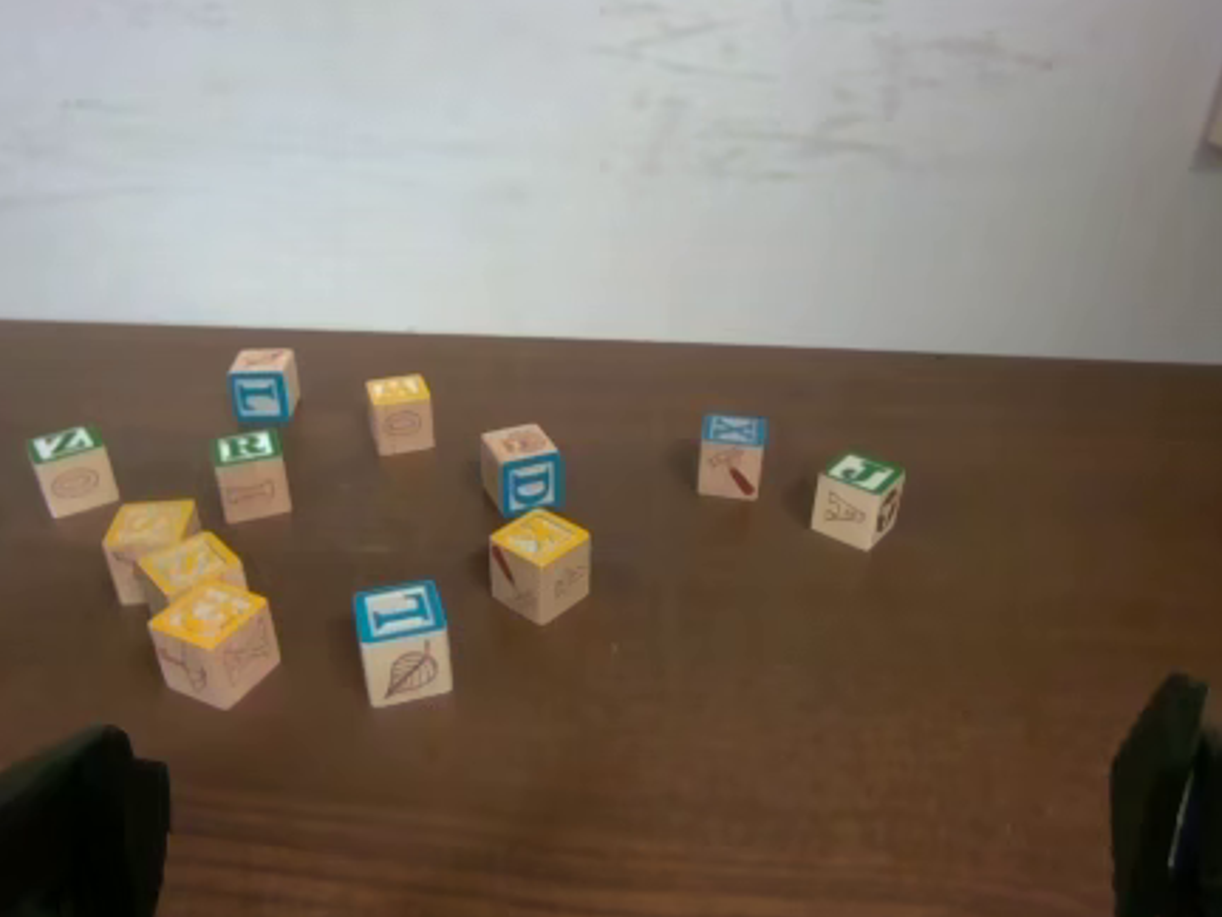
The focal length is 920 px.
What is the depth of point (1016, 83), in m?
0.530
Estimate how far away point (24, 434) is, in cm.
50.5
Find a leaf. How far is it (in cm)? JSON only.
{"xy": [414, 666], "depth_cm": 32.9}
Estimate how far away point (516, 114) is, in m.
0.559
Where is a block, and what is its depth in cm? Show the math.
Location: (213, 635)
Opposite edges: (200, 587), (234, 707)
Apparent size = sqrt((234 - 200)^2 + (707 - 587)^2) = 125 px
Physical size: about 4.5 cm
Depth = focal length * physical size / apparent size = 920 * 4.5 / 125 = 33.1 cm
